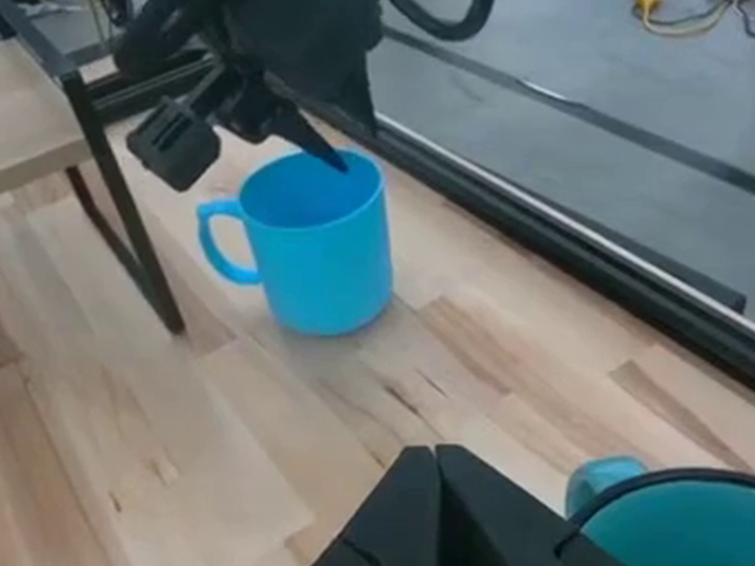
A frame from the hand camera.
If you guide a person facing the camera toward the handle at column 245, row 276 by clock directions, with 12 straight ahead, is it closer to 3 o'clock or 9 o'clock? 3 o'clock
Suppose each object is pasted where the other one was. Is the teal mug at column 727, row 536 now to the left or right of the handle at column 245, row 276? Left
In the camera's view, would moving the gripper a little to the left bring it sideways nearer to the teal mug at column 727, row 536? No
